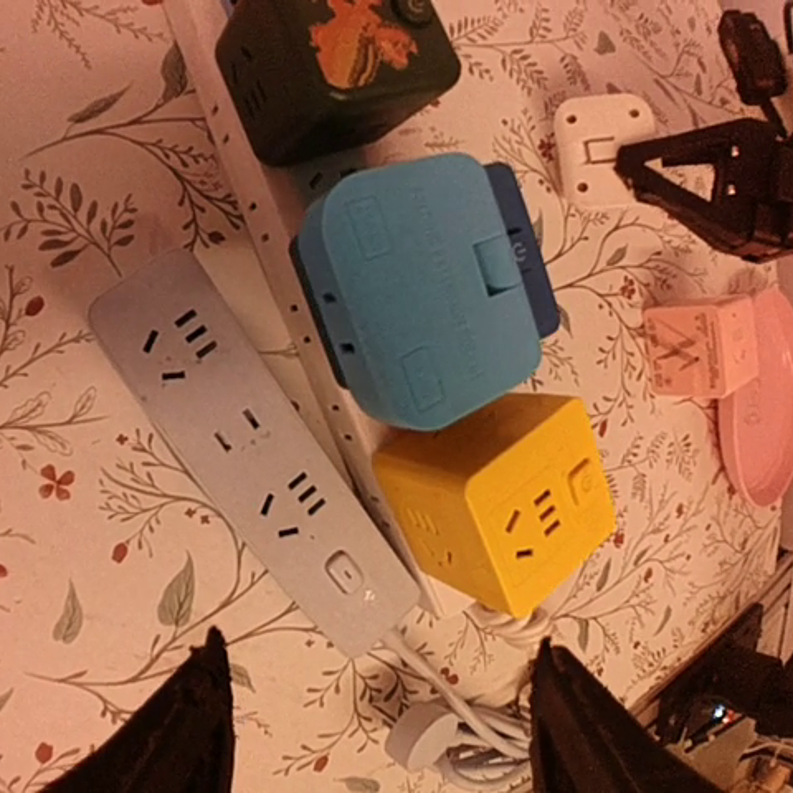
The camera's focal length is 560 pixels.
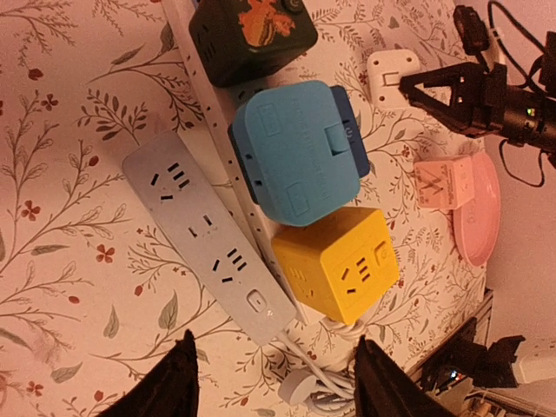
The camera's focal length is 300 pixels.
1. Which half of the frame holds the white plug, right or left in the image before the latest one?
left
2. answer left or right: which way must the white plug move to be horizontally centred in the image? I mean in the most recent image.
right
